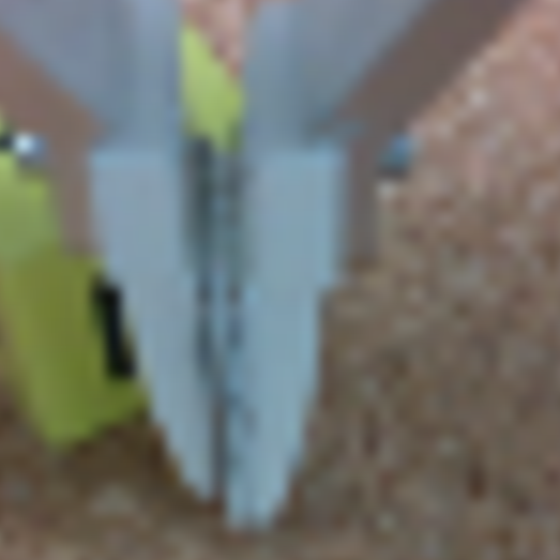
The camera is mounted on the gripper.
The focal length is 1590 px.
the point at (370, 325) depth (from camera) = 199mm.
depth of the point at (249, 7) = 235mm.
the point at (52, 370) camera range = 178mm.
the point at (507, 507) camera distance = 182mm.
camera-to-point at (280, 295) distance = 163mm.
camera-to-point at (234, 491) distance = 184mm.
